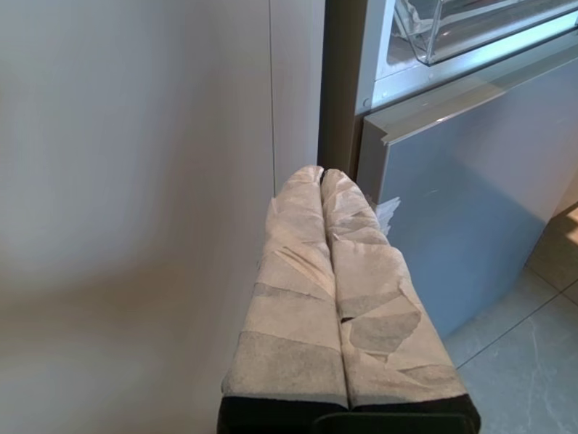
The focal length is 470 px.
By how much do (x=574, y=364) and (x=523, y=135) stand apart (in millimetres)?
778

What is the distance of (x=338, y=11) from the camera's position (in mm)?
520

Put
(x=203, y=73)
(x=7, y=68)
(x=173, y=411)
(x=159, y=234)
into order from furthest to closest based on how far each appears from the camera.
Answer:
(x=173, y=411), (x=159, y=234), (x=203, y=73), (x=7, y=68)

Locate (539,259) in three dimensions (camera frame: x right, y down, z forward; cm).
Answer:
(74.9, 12.5, 144.8)

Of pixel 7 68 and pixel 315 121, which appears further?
pixel 315 121

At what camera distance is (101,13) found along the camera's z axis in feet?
1.193

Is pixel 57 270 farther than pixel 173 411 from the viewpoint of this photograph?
No

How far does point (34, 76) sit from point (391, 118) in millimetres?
393

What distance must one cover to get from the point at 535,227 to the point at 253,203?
2.527ft

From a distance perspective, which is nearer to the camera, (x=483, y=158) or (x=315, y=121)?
(x=315, y=121)

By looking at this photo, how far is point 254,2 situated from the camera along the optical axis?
1.431 feet

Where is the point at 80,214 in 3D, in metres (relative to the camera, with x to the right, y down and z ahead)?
(-0.208, -0.003, 0.468)

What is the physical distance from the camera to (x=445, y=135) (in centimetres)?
61.0

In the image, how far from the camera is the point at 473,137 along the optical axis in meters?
0.656

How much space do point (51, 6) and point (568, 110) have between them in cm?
78.5

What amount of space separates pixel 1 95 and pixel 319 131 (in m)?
0.391

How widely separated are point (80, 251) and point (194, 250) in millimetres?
146

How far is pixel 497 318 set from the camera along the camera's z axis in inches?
51.59

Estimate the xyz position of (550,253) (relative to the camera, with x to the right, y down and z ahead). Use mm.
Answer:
(786, 109, 1460)

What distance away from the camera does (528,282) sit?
4.565ft

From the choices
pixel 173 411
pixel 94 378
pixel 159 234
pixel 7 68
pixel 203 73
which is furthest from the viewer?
pixel 173 411

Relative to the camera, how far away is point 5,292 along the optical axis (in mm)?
473

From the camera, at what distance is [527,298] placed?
4.441 ft
